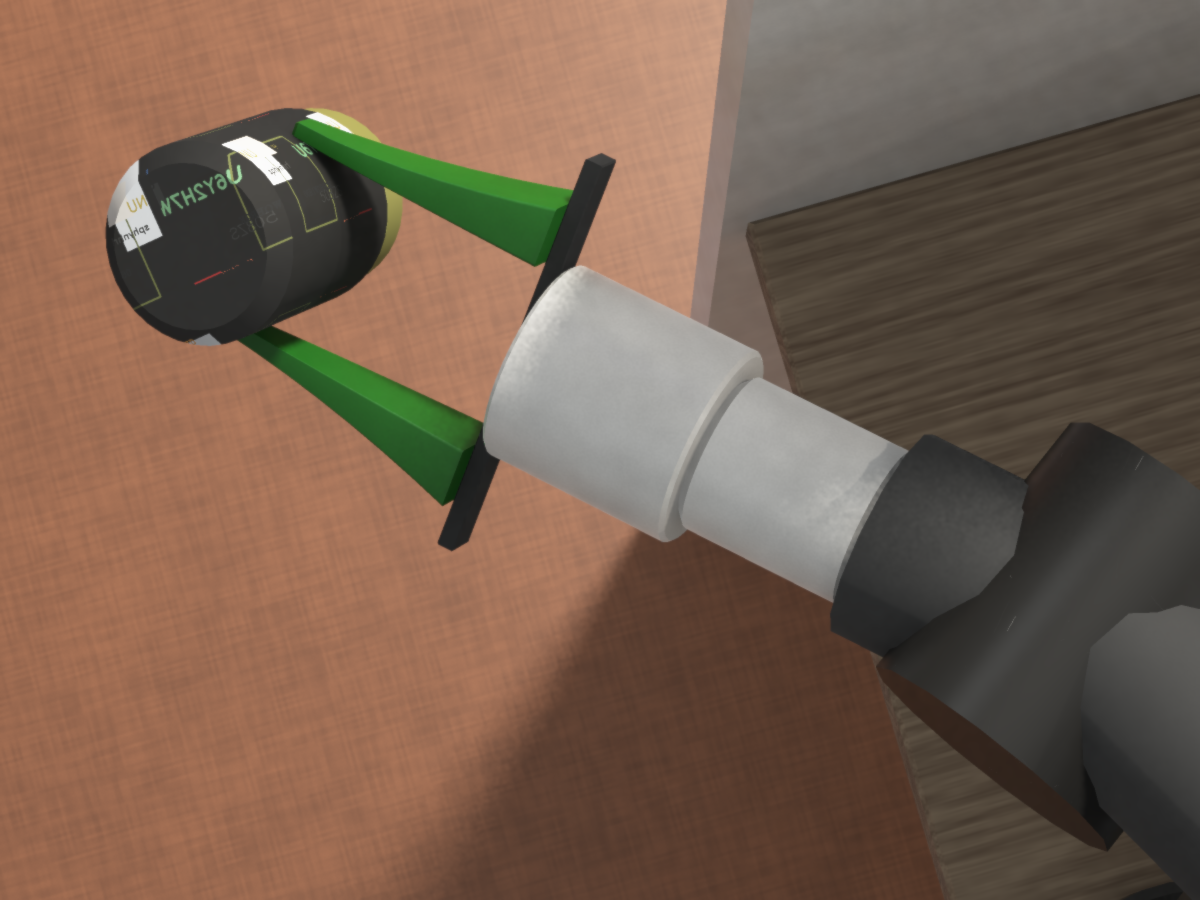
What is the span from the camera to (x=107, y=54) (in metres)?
2.43

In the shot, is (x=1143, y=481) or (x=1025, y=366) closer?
(x=1143, y=481)

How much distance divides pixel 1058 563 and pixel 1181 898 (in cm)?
22.4

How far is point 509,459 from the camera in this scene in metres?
1.34

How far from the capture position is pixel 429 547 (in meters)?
2.39

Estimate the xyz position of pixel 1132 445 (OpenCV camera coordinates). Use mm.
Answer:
(156, -1, 1281)

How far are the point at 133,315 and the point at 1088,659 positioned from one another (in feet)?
4.00

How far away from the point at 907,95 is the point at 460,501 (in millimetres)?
218

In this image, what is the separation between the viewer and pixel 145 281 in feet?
4.40

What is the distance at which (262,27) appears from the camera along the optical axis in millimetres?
2432

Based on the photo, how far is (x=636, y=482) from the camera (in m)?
1.32

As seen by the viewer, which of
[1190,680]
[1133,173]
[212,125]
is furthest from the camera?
[212,125]

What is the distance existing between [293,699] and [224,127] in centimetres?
104.7

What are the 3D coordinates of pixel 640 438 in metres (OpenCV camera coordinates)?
(0.012, -0.003, 1.312)

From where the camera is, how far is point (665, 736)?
2.38 m

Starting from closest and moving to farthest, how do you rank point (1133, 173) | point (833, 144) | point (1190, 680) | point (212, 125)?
point (1190, 680) < point (833, 144) < point (1133, 173) < point (212, 125)

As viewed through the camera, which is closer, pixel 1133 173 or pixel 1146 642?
pixel 1146 642

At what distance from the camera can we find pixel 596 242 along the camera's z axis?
2.42 metres

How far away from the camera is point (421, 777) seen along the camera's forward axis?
2373mm

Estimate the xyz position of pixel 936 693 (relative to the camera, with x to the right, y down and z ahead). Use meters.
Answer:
(0.098, 0.071, 1.270)

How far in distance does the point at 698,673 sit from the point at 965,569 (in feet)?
3.61

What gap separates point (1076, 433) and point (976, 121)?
0.26 meters
